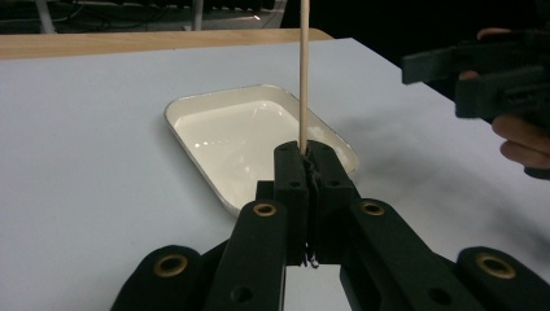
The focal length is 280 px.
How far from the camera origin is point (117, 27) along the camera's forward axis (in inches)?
63.12

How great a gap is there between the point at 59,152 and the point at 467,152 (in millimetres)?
459

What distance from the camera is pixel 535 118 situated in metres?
0.202

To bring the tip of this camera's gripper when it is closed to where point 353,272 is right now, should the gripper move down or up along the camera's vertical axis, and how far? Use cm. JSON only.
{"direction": "down", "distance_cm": 2.2}

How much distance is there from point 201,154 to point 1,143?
0.146 m

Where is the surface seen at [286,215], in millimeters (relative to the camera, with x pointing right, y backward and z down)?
(3, -70, 15)

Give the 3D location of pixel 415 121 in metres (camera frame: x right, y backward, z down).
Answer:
(0.203, -0.406, -0.050)

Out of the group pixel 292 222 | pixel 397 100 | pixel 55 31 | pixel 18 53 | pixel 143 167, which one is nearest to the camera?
pixel 292 222

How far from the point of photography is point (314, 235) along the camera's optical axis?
0.264 ft

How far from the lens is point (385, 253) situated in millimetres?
56

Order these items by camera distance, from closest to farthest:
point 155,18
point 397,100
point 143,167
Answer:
point 143,167
point 397,100
point 155,18

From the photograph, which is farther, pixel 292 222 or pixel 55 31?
pixel 55 31

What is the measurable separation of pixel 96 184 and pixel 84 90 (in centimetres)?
12.4

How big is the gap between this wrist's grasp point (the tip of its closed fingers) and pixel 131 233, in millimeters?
136

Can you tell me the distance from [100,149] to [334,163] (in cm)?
21.4

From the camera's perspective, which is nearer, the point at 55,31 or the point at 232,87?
the point at 232,87

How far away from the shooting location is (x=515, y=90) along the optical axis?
0.150 metres

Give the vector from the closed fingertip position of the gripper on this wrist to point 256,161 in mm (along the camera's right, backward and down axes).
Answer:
(-27, -150, -2)

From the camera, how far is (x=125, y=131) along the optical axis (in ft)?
0.821

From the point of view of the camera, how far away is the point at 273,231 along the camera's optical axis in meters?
0.064

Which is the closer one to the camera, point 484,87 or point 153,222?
point 484,87

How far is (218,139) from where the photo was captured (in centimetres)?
27.1

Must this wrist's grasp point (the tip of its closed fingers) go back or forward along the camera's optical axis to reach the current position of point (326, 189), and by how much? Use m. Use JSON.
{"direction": "back", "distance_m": 0.037}

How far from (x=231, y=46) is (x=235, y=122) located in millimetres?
188

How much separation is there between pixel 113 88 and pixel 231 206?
0.628ft

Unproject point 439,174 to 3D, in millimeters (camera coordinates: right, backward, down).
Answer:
(191, -327, 21)

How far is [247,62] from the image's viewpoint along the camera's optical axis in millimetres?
401
